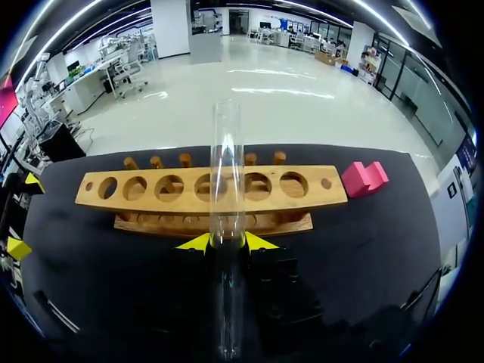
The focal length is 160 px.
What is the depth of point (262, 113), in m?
1.69
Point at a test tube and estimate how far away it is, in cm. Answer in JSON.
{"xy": [228, 208], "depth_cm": 9.7}
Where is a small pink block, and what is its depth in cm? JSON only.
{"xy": [361, 181], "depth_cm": 16.8}
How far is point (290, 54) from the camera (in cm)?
373.6
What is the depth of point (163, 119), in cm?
160.0
